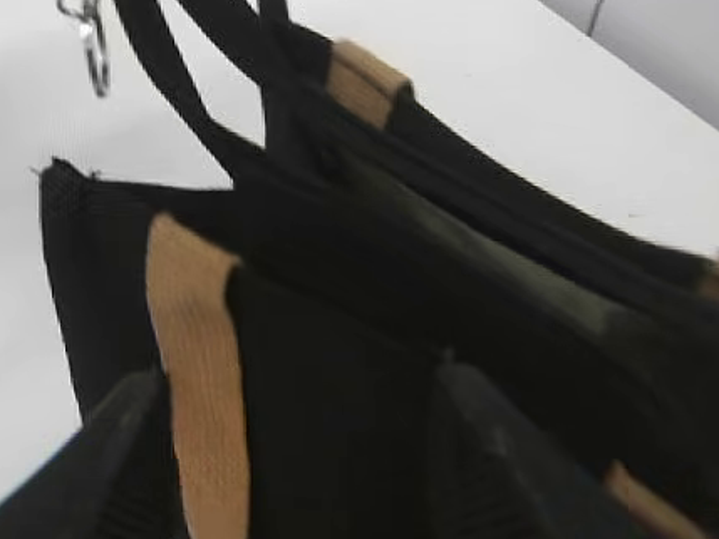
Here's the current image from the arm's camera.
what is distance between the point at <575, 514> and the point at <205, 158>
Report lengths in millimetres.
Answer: 411 millimetres
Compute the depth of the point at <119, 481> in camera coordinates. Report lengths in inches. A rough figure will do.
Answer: 3 inches
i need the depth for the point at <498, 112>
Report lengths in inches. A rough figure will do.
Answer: 19 inches
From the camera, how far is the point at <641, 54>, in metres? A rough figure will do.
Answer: 0.53 metres
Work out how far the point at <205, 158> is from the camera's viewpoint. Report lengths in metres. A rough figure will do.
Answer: 0.47 metres
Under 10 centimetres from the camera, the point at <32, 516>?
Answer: yes
